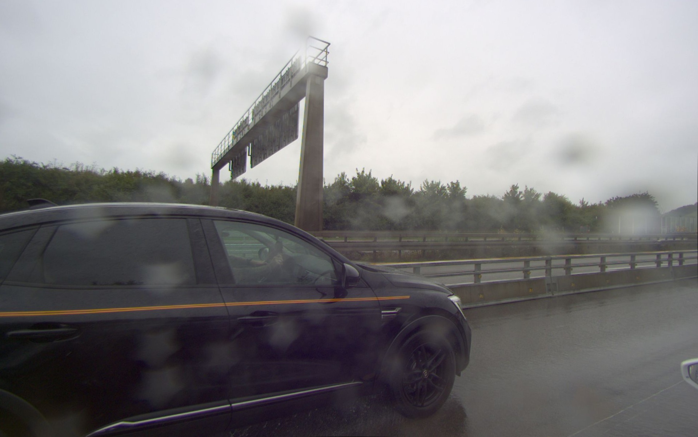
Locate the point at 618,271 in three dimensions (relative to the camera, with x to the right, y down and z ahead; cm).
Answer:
(703, 126, 942)

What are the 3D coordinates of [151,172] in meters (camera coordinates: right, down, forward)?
(-22.03, -5.14, 39.30)

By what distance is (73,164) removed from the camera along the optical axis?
36.1 metres

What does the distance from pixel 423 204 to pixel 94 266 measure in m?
49.9

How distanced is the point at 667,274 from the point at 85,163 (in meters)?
46.0

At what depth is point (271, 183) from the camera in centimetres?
4547

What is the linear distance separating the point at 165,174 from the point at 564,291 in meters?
35.6

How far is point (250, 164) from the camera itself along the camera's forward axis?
25974 millimetres

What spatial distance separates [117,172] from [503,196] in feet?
180

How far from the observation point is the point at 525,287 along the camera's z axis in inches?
294

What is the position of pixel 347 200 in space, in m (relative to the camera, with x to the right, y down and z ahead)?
(-0.50, -2.47, 44.97)

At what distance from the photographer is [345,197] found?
44815 mm

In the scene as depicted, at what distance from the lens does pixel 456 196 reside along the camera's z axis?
173 feet

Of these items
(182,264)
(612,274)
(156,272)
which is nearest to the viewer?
(182,264)

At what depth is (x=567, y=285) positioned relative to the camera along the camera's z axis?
27.1 feet

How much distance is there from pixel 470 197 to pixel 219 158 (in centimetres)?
4288

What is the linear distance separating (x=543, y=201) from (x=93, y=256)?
70.7 metres

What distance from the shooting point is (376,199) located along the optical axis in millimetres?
48269

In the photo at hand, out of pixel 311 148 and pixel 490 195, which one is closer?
pixel 311 148

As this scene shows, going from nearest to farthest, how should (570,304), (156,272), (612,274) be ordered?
(156,272), (570,304), (612,274)

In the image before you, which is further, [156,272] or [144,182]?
[144,182]

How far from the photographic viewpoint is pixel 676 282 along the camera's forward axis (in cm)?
1024

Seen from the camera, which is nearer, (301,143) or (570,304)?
(570,304)
